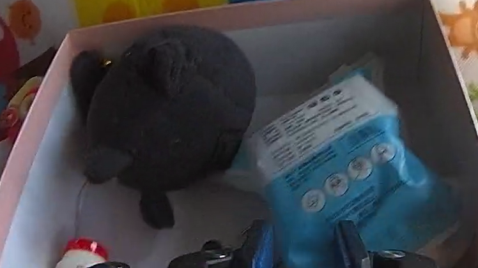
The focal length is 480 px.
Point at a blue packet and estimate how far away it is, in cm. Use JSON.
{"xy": [333, 160], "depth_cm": 18.0}
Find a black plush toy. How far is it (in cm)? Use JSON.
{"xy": [166, 113], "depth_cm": 19.9}
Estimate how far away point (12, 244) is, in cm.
17.6
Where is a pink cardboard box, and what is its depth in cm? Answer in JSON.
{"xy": [294, 41], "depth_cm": 24.8}
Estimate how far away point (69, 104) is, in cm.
23.7
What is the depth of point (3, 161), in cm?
25.8
